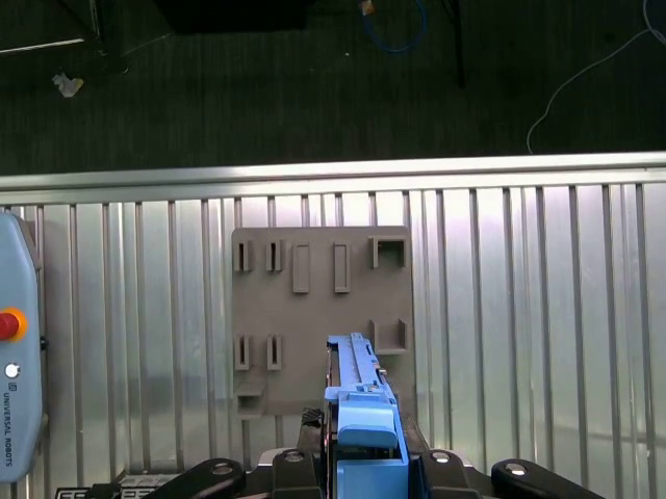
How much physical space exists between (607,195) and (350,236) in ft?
1.026

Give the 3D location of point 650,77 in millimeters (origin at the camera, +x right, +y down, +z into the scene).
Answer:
(1045, -584, 1341)

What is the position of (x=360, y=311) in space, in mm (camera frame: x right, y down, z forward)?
(31, 65, 475)

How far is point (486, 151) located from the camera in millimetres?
1324

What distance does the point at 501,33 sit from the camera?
1337 millimetres

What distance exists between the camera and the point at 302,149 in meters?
1.318

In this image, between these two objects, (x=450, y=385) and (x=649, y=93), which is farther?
(x=649, y=93)

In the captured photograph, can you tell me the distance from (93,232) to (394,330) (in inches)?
14.77

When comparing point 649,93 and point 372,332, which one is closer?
point 372,332

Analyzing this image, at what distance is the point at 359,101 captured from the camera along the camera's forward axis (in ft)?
4.332

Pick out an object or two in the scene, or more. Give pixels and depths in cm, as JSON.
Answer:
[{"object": "grey moulded fixture plate", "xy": [313, 313], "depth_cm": 47.4}]

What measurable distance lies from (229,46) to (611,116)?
1.266m

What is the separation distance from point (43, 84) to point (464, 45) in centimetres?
137.2

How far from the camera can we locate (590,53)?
1341 millimetres

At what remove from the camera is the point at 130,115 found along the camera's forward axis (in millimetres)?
1317

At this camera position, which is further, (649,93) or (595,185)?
(649,93)

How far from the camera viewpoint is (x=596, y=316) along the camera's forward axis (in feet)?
1.593

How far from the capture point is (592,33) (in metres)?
1.344
